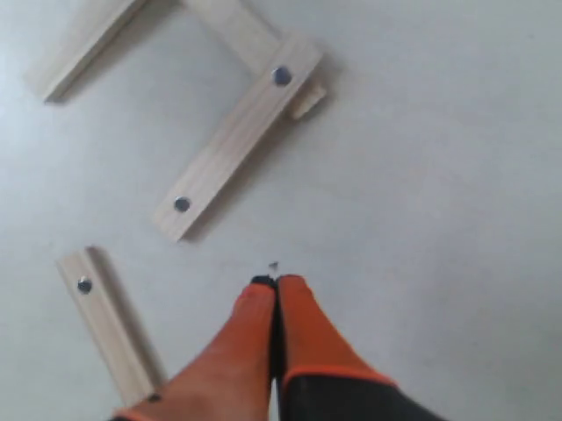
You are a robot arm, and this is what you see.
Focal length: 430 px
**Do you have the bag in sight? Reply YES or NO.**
NO

